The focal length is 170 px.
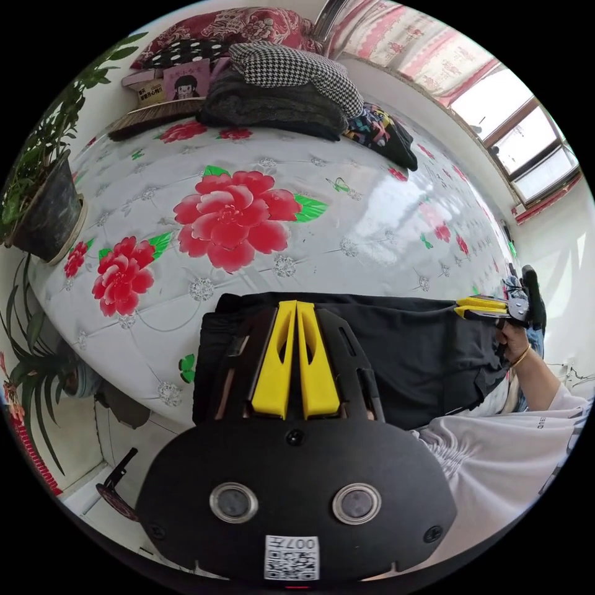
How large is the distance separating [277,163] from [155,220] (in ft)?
0.894

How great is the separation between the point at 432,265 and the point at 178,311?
53.6cm

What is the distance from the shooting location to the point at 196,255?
0.229m

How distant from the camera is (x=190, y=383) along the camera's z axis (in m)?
0.185

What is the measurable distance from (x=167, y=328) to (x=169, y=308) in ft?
0.088

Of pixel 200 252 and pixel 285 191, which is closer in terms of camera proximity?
pixel 200 252

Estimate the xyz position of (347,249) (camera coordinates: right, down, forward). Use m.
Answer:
(0.085, -0.093, 0.294)

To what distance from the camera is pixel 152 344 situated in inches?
7.23

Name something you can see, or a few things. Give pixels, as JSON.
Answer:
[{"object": "black long pants", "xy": [396, 359]}, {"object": "white sleeve", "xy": [558, 406]}]

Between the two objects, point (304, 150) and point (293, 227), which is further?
point (304, 150)

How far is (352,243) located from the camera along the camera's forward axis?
0.987 ft

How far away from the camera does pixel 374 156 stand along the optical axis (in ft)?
1.404

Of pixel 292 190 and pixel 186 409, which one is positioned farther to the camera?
pixel 292 190

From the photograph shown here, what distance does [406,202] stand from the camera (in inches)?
15.59

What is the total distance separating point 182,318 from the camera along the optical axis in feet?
0.672

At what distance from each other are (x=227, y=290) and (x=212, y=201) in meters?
0.169

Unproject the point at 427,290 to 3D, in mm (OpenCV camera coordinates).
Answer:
(292, -27, 331)

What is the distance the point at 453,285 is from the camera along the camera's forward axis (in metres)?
0.371
